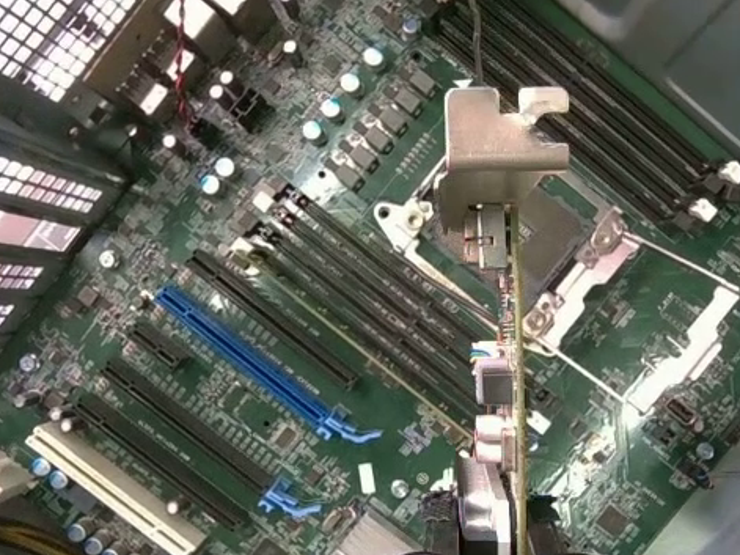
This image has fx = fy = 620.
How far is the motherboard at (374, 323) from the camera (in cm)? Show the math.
Real size ≈ 28.9 cm
Opposite edges: (151, 135), (643, 549)
Apparent size = √((643 − 151)² + (549 − 135)²) = 643 px
Depth = focal length × real size ÷ apparent size = 620 × 28.9 ÷ 643 = 27.9 cm
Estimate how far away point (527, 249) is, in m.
0.274
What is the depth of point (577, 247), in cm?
27.4
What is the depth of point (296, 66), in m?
0.268
